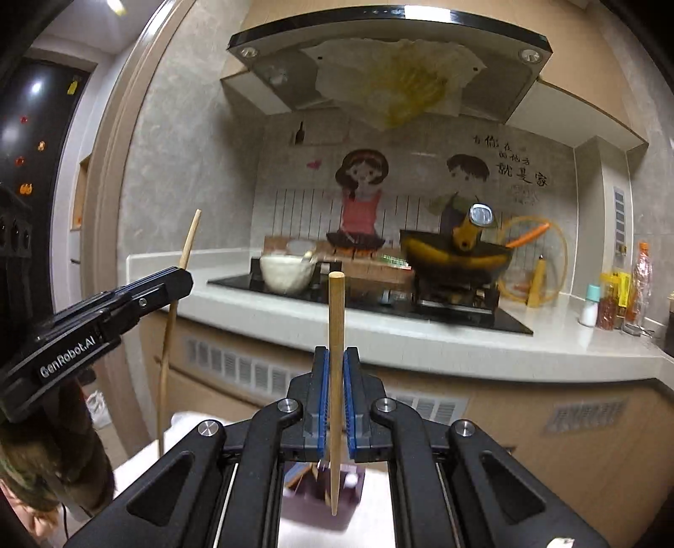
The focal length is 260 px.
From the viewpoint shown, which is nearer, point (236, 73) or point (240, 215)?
point (236, 73)

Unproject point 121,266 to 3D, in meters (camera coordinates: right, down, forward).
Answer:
(-0.540, -0.049, 0.488)

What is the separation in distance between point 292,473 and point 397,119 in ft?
3.197

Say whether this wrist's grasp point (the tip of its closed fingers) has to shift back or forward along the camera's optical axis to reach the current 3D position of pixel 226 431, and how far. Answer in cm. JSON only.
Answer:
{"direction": "back", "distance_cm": 5.9}

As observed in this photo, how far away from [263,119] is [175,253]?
2.347 ft

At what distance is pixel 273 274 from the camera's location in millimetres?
499

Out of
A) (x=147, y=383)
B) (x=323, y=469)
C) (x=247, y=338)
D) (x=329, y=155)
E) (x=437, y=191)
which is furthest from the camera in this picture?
(x=329, y=155)

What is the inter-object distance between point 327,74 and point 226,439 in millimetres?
926

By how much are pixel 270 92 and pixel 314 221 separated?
0.558 meters

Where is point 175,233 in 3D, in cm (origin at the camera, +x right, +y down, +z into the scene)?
(-48.1, -15.6, 66.2)

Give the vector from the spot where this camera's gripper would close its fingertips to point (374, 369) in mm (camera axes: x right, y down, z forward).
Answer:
(61, 97, 268)

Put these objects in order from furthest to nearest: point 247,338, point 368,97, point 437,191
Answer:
point 437,191 → point 368,97 → point 247,338

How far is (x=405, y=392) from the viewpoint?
1.270 ft

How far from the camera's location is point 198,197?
28.48 inches

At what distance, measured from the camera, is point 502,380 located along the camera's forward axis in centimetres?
34.0

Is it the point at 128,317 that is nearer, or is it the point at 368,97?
the point at 128,317

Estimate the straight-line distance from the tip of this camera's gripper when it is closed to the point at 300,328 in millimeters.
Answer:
271

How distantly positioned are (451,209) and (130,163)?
1011 millimetres

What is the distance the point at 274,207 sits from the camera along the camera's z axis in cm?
101.8

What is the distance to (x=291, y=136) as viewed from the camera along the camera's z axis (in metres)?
0.955

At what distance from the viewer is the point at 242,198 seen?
3.130ft

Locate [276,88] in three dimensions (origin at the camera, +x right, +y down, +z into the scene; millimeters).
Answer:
(-219, -731, 741)

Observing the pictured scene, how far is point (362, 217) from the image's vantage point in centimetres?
93.0

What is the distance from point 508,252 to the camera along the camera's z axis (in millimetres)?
471

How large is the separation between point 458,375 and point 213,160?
3.029 feet

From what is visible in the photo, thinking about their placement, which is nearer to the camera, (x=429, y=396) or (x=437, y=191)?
(x=429, y=396)

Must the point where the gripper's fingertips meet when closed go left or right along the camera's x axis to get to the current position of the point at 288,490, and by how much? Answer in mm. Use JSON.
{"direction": "left", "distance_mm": 72}
